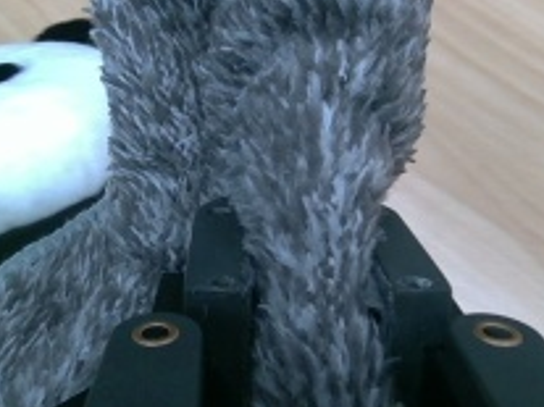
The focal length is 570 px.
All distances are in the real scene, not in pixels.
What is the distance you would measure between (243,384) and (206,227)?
26 millimetres

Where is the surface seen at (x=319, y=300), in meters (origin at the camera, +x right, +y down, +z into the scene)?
(0.006, 0.013, 0.077)

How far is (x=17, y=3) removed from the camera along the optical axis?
32.7 centimetres

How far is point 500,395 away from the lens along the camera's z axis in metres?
0.061

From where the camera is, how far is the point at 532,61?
0.271 metres

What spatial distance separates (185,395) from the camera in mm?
59

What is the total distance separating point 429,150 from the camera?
0.854ft

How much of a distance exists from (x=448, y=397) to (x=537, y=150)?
211mm

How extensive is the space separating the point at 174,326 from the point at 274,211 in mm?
23

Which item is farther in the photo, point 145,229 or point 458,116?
point 458,116

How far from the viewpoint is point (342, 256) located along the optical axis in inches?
3.15

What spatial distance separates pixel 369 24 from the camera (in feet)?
0.307

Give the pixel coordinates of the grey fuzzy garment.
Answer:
(282, 66)

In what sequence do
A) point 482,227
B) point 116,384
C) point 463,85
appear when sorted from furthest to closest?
1. point 463,85
2. point 482,227
3. point 116,384

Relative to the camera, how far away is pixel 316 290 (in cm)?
7.8

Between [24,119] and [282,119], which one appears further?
[24,119]

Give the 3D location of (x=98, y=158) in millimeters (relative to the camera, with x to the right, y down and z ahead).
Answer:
(-55, -14, 180)
